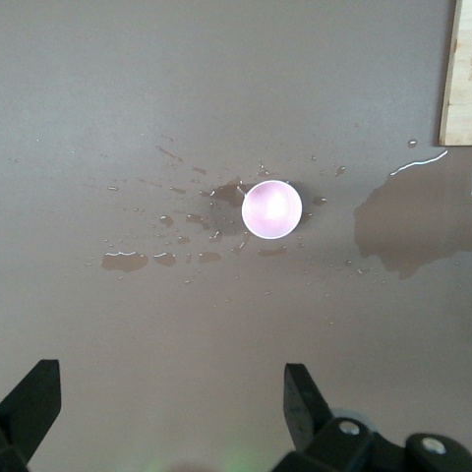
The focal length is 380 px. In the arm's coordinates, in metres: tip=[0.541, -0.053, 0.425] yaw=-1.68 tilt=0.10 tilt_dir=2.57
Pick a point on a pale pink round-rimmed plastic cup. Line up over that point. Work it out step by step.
Pale pink round-rimmed plastic cup: pixel (273, 206)
Where the gripper would land: (203, 230)
Gap right in the picture ≈ 0.099 m
Gap up in the picture ≈ 0.039 m
Picture right, in the arm's axes = (cos(yaw), sin(yaw)) = (cos(-1.68), sin(-1.68)) = (-0.109, -0.994)
Picture up, in the arm's axes = (-sin(yaw), cos(yaw)) = (0.994, -0.109)
Move = gap right × picture right + gap up × picture up = 0.099 × (-0.109, -0.994) + 0.039 × (0.994, -0.109) = (0.028, -0.103) m
Target = tip + move = (0.541, -0.053) + (0.028, -0.103) = (0.569, -0.156) m
Distance to move = √(0.028² + (-0.103)²) = 0.107 m
Lined up before moving (within 0.02 m)? 0.107 ≥ 0.02, so no
